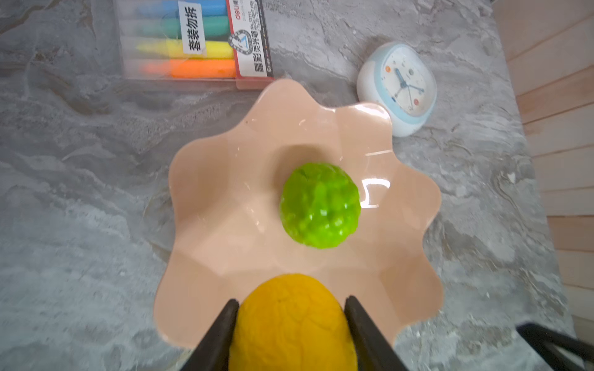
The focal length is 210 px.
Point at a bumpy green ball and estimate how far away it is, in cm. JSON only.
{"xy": [319, 206], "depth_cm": 16.4}
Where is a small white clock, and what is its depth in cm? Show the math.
Position in the image: (398, 87)
Edges: (369, 56), (428, 118)
Size in the image = √((428 − 369)² + (118 − 56)²) = 86 px
Physical size ≈ 10.0 cm
Depth = focal length × physical size / size in the image = 210 × 10.0 / 86 = 24.4 cm
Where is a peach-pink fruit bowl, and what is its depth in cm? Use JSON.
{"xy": [225, 225], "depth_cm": 18.3}
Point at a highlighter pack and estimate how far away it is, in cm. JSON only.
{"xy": [192, 42], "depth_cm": 19.7}
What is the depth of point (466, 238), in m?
0.31
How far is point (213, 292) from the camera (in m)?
0.17
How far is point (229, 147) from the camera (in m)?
0.17
